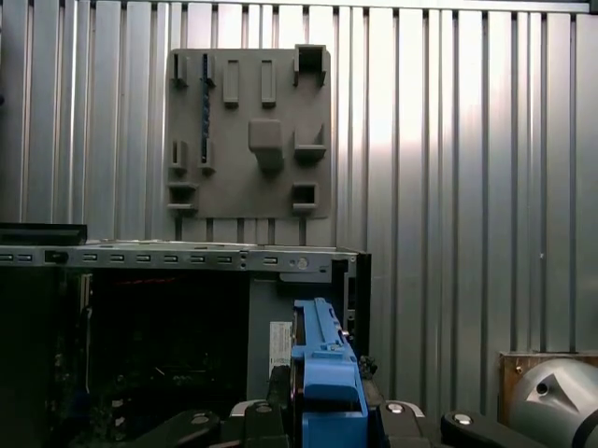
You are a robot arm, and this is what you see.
Input: Has point 146,35 got more than 20 cm of space between it and the camera?
Output: yes
Input: What depth would a depth sensor at the camera report for point 362,175? No need to be exact.
Output: 48 cm
Input: how far is it point 173,133 to point 504,306
No need to be exact.
Output: 48 cm
